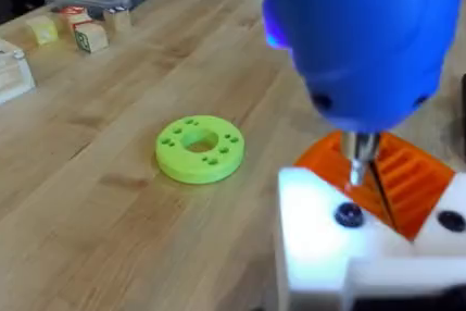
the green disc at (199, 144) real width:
86 millimetres.
